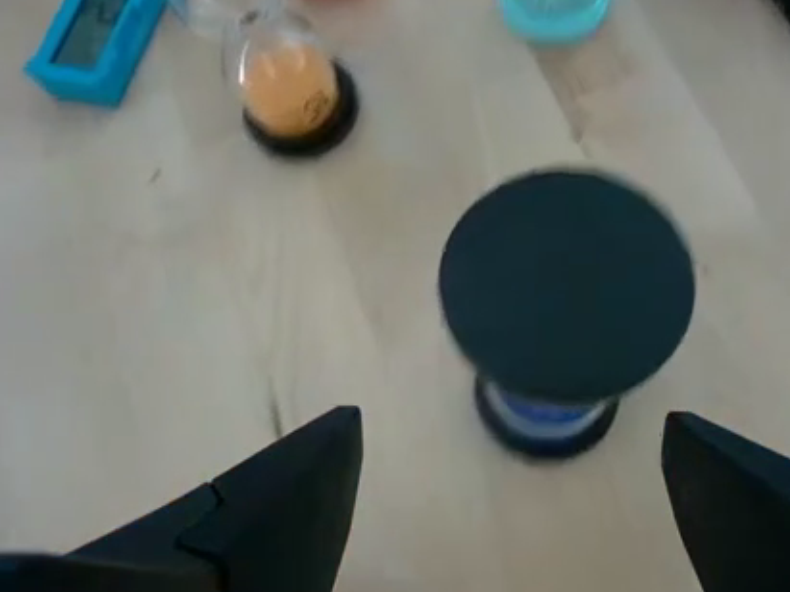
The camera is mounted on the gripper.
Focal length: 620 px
In the wrist camera image, the vertical offset of the blue sand timer from the gripper's pointing line is 9 cm up.
